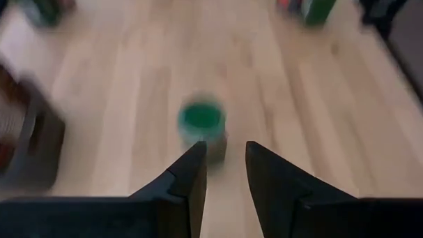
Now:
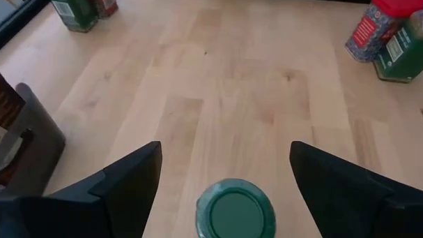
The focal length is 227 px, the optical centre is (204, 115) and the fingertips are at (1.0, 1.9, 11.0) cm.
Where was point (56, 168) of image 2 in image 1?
[63, 145]
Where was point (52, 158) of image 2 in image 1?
[58, 136]
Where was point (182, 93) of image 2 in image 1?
[152, 66]
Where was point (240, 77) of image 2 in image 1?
[197, 46]
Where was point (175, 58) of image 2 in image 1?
[140, 39]
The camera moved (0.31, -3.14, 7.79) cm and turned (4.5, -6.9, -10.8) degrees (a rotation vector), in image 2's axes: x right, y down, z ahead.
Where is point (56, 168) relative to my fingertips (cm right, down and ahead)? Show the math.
In image 1: (63, 145)
Lens distortion: small
Without the rotation = (63, 145) rotated by (-4.5, 6.9, 10.8) degrees = (93, 138)
Parallax in x = 93 - 56 = 37 px
Pixels from centre = 93 - 204 = -111 px
Depth = (focal length * move right - pixels from centre * move ahead) / parallax = (227 * 0.31 - (-111) * 7.79) / 37 = (70.37 - (-864.69)) / 37 = 935.06 / 37 = 25.3 cm
Right of the camera ≈ -16.7 cm
Down from the camera ≈ 6.0 cm
Offset = (right, down, depth) - fingertips = (-16.7, 6.0, 25.3) - (1.0, 1.9, 11.0) = (-17.7, 4.1, 14.3) cm
If I closed now, would that point be between the fingertips? no
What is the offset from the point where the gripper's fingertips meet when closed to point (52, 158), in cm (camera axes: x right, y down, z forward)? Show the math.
In image 1: (58, 136)
Lens distortion: small
Without the rotation = (58, 136) rotated by (-4.5, 6.9, 10.8) degrees = (90, 128)
Parallax in x = 90 - 52 = 38 px
Pixels from centre = 90 - 204 = -114 px
Depth = (focal length * move right - pixels from centre * move ahead) / parallax = (227 * 0.31 - (-114) * 7.79) / 38 = (70.37 - (-888.06)) / 38 = 958.43 / 38 = 25.2 cm
Right of the camera ≈ -17.1 cm
Down from the camera ≈ 4.8 cm
Offset = (right, down, depth) - fingertips = (-17.1, 4.8, 25.2) - (1.0, 1.9, 11.0) = (-18.1, 2.9, 14.2) cm
If I closed now, would that point be between the fingertips? no
